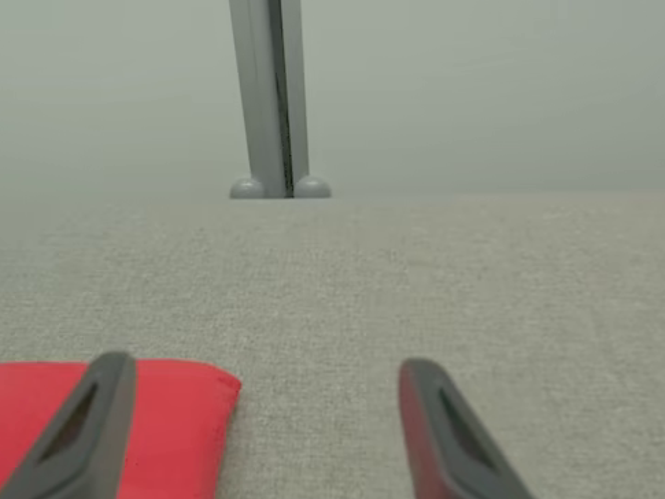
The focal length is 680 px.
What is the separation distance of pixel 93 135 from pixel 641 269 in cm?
56.7

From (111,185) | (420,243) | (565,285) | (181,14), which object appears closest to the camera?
(565,285)

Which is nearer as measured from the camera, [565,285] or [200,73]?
[565,285]

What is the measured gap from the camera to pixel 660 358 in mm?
276

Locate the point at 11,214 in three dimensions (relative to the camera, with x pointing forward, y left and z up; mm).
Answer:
(438, 216, 24)

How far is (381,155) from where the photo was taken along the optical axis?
706 millimetres

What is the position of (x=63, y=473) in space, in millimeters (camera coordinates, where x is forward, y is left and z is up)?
(75, 32, -27)

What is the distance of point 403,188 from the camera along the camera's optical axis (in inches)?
28.44

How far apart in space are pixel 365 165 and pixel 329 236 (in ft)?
1.129

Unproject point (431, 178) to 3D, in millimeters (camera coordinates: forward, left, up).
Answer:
(714, -99, 71)

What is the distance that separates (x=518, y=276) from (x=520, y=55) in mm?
373

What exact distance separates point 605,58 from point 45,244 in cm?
51.1

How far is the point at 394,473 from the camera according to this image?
0.226 m

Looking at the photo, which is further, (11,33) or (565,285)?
(11,33)

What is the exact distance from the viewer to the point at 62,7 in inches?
25.54

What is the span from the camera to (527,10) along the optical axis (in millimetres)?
627

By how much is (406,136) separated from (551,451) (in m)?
0.494

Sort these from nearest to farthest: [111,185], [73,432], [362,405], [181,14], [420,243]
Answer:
[73,432] → [362,405] → [420,243] → [181,14] → [111,185]

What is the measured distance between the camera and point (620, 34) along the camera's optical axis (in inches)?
24.82

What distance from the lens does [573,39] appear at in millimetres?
636

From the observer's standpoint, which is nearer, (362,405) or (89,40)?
(362,405)

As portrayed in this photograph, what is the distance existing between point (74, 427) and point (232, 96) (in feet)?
2.056

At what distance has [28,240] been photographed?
1.295 feet
